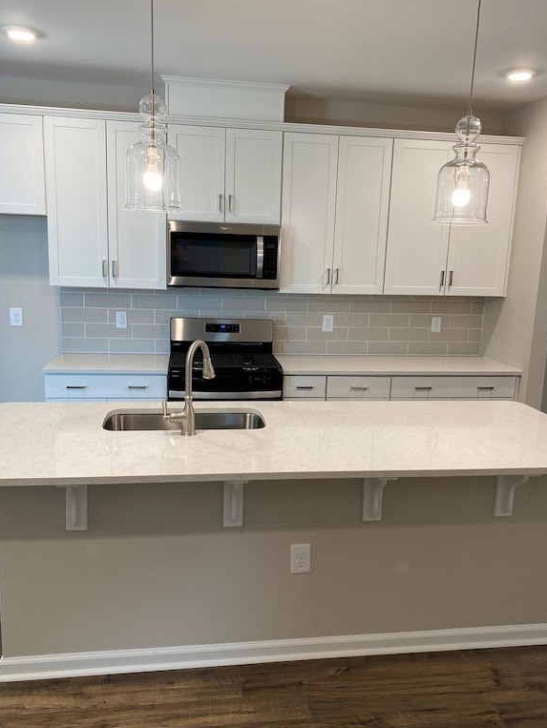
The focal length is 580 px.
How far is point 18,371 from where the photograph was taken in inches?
157

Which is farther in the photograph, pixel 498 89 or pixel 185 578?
pixel 498 89

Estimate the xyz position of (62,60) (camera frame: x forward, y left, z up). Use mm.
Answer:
(3330, 1184, 1702)

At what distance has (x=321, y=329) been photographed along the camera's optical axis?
13.7 ft

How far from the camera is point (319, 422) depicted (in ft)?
7.75

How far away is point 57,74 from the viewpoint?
361cm

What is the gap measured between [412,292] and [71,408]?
243 centimetres

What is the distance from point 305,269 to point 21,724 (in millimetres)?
2832

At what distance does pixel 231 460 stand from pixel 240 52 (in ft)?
7.48

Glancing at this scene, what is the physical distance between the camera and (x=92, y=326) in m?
3.98

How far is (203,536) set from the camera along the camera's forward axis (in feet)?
6.97

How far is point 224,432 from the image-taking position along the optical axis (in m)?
2.21

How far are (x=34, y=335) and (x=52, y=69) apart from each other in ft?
5.40

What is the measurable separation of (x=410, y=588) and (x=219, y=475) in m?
1.03

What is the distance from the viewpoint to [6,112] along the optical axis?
3430mm

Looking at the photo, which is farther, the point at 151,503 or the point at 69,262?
the point at 69,262

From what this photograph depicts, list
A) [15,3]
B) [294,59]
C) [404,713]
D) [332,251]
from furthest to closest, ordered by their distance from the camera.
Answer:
[332,251] > [294,59] > [15,3] > [404,713]

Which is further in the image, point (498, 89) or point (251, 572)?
point (498, 89)

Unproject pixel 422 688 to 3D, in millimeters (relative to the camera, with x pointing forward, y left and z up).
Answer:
(2072, -539, -1176)

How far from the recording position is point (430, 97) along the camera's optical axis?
12.4 feet

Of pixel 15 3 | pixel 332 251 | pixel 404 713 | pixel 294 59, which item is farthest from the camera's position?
pixel 332 251

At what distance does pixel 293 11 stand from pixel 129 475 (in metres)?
2.09

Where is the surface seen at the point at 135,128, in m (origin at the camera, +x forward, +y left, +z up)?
(3.53, 0.83, 1.41)
